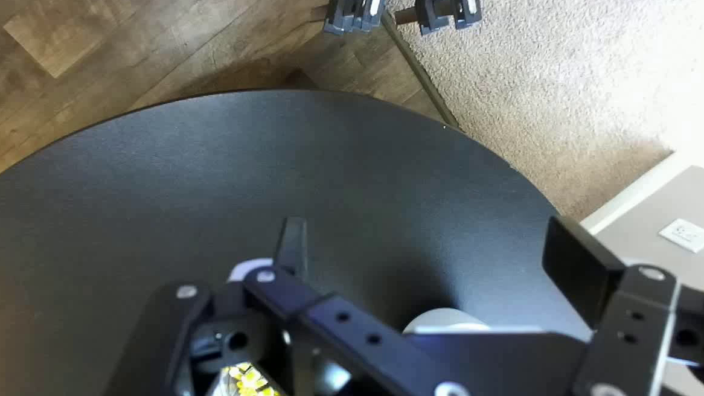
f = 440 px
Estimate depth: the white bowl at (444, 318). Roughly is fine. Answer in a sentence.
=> It's roughly 0.62m from the lens.
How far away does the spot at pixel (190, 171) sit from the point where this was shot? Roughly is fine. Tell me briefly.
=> Looks like 0.52m.
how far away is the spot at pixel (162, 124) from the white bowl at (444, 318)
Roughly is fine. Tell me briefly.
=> About 0.44m apart.
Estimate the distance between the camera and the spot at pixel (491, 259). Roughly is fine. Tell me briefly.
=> Roughly 0.64m.
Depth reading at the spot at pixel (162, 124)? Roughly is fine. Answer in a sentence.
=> The spot at pixel (162, 124) sits about 0.50m away.
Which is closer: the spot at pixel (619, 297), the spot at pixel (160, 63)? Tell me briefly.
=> The spot at pixel (619, 297), by the look of it.
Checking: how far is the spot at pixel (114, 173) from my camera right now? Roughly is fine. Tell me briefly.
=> Approximately 0.50m.
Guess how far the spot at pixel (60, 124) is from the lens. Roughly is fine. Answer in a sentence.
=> The spot at pixel (60, 124) sits about 1.24m away.
